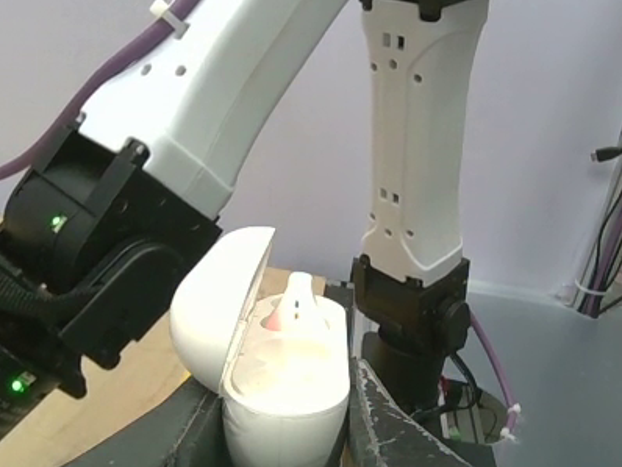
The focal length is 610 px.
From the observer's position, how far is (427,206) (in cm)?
41.3

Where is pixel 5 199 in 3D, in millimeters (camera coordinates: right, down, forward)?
(-407, -45, 820)

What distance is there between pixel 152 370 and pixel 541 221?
1.655 ft

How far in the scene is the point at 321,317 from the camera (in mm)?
130

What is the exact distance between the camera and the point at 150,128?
24.4 cm

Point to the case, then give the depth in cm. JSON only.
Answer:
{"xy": [283, 391], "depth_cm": 10.8}

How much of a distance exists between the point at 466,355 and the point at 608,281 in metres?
0.256

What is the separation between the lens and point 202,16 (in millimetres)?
257

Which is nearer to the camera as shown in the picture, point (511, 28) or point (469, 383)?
point (469, 383)

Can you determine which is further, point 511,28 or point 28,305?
point 511,28

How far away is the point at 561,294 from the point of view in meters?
0.784

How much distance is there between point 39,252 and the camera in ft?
0.799

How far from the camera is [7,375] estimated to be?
0.227 meters

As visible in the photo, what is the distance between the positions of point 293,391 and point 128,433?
0.029 metres

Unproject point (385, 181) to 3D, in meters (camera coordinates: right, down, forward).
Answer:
(0.051, -0.035, 0.421)

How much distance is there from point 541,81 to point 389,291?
1.254ft

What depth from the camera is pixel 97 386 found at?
503 mm

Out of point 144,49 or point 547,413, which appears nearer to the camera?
point 144,49
